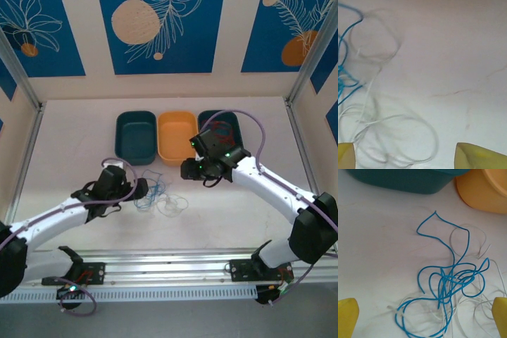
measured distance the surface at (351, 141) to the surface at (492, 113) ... 15.7cm.
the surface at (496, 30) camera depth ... 21.4cm.
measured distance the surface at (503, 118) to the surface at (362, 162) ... 15.9cm.
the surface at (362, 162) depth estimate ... 25.8cm.
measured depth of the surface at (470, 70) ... 22.3cm.
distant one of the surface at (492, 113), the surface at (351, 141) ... The surface at (351, 141).
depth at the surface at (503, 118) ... 22.0cm.
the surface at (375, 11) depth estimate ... 23.8cm.
